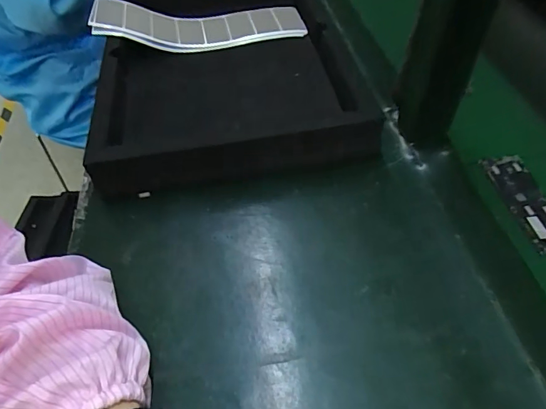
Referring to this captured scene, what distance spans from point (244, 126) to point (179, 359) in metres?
0.281

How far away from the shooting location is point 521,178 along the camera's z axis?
1.359 ft

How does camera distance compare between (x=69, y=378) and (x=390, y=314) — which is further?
(x=390, y=314)

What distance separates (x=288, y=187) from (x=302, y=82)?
169 millimetres

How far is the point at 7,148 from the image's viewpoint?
1.659 metres

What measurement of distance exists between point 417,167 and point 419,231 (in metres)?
0.079

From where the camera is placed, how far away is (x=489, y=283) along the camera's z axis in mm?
335

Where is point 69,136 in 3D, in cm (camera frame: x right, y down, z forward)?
(-43.3, -14.6, 88.8)

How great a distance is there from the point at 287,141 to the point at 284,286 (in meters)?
0.142

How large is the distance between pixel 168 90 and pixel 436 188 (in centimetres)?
33.3

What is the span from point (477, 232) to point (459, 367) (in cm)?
12.2

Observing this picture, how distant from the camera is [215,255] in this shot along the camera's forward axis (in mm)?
374

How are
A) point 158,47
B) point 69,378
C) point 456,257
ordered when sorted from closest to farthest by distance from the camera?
point 69,378
point 456,257
point 158,47

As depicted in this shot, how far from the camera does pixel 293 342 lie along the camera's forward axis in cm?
31.8

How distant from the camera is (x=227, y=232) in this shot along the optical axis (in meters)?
0.388

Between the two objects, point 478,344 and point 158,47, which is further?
point 158,47

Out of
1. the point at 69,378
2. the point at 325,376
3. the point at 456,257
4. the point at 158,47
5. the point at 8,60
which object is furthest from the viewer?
the point at 8,60

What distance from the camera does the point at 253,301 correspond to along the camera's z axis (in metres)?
0.341

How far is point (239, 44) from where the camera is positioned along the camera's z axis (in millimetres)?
599

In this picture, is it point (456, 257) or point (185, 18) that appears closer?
point (456, 257)

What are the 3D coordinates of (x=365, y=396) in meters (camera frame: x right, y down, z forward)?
(0.065, 0.136, 0.293)

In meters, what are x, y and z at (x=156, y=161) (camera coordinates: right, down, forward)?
(-0.112, -0.042, 0.402)

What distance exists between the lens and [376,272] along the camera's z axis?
1.168 ft
